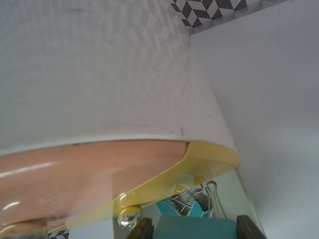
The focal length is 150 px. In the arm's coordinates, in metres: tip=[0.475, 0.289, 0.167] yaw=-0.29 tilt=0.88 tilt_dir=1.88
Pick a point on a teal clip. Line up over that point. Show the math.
Teal clip: pixel (193, 237)
Spot straight below the gripper: (188, 221)
Gap right in the picture ~ 0.009 m
Gap up in the picture ~ -0.003 m
Picture right, in the arm's axes = (cos(yaw), sin(yaw)) = (cos(-0.29), sin(-0.29)) = (0.958, -0.286)
Picture up, in the arm's axes = (-sin(yaw), cos(yaw)) = (0.286, 0.958)
Move = gap right * picture right + gap up * picture up = 0.009 * (0.958, -0.286) + (-0.003) * (0.286, 0.958) = (0.008, -0.005) m
Target = tip + move = (0.475, 0.289) + (0.008, -0.005) = (0.483, 0.284) m
Distance to move = sqrt(0.008**2 + (-0.005)**2) = 0.009 m
Already lined up (within 0.02 m)? 0.009 < 0.02, so yes
